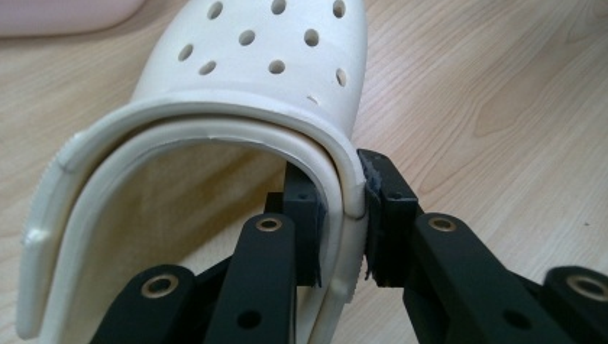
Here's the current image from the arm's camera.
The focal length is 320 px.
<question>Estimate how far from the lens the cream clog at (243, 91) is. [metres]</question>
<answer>Around 0.078 metres</answer>
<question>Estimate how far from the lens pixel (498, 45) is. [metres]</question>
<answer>Around 0.231 metres</answer>
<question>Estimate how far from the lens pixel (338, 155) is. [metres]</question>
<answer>Around 0.084 metres</answer>
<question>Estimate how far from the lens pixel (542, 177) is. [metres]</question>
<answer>Around 0.202 metres</answer>
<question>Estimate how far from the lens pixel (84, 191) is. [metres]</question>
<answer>Around 0.080 metres</answer>
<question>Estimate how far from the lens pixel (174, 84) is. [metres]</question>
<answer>Around 0.099 metres</answer>
